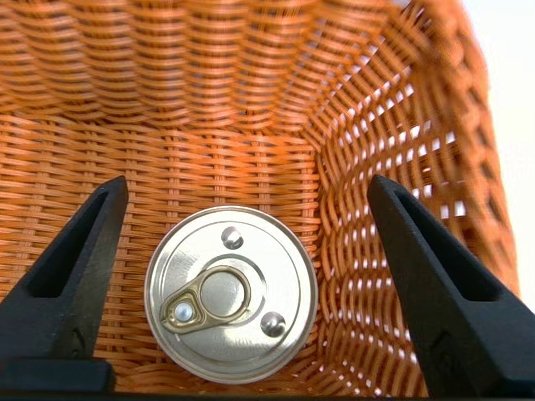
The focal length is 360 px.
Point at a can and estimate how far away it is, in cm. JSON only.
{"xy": [230, 277], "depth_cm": 14.5}
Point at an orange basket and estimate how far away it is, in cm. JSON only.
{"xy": [246, 102], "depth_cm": 18.7}
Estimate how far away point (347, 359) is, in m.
0.16
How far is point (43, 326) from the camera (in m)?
0.07
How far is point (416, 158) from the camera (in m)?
0.14
